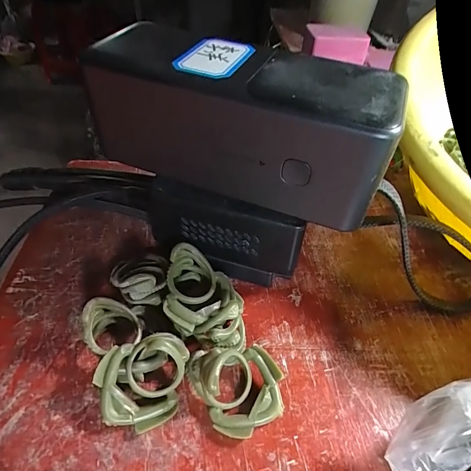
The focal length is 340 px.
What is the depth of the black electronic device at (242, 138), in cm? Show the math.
Endpoints: (81, 68), (401, 134)
Real size ≈ 14.2 cm
Size in pixels = √((401 − 81)² + (134 − 68)²) = 327 px
Distance = focal length × real size / size in pixels = 340 × 14.2 / 327 = 14.8 cm
